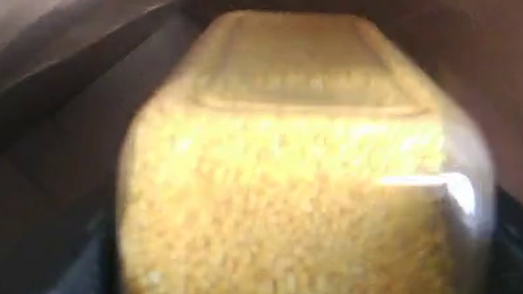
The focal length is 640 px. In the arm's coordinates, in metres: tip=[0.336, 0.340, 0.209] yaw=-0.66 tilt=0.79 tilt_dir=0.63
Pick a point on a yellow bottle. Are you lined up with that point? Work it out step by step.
Yellow bottle: pixel (301, 208)
Where the gripper would land, going straight down: (299, 246)
Gap right in the image ≈ -0.012 m
Gap up in the image ≈ -0.001 m
Image right, in the arm's axes = (cos(yaw), sin(yaw)) = (cos(-0.66), sin(-0.66)) = (0.790, -0.613)
Image up, in the arm's axes = (-sin(yaw), cos(yaw)) = (0.613, 0.790)
Move = gap right × image right + gap up × image up = -0.012 × (0.790, -0.613) + (-0.001) × (0.613, 0.790) = (-0.010, 0.007) m
Target = tip + move = (0.336, 0.340) + (-0.010, 0.007) = (0.326, 0.347) m
Length of the move = √((-0.010)² + 0.007²) = 0.012 m
Lined up (within 0.02 m)? 0.012 < 0.02, so yes
